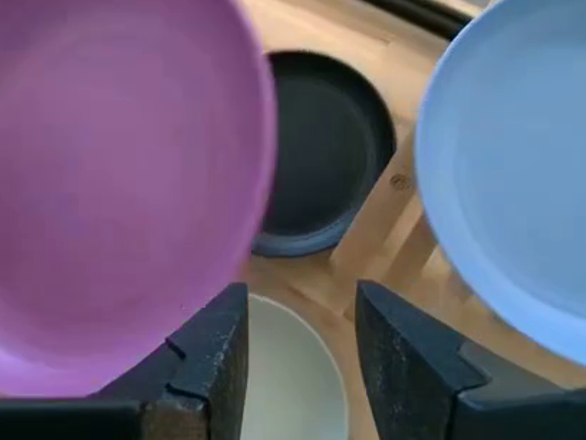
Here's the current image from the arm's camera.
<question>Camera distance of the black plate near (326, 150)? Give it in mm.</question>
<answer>About 438 mm.</answer>
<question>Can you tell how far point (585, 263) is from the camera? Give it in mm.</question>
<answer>About 228 mm.</answer>
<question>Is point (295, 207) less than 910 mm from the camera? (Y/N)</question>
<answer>Y.</answer>
